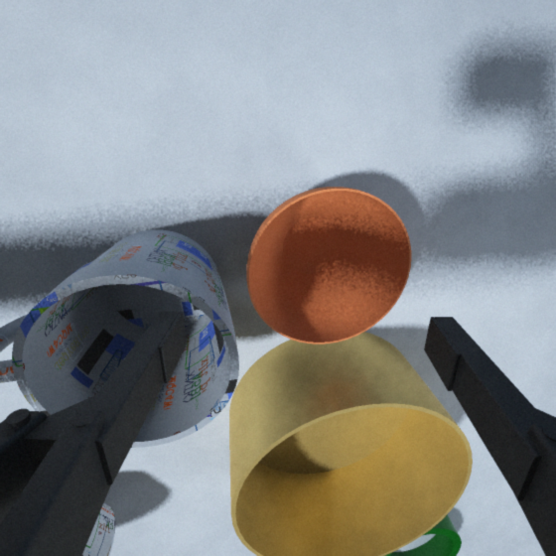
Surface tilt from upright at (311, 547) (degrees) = 0
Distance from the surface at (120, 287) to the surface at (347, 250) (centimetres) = 14.8
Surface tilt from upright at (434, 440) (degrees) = 1
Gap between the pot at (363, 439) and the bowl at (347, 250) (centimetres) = 2.2
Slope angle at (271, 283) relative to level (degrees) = 51
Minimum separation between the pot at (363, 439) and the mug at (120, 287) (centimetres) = 4.5
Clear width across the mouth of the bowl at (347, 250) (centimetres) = 9.0
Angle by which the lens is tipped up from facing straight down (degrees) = 26
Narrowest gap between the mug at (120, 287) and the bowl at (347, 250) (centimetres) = 1.2
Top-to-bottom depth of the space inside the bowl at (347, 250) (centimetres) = 4.4
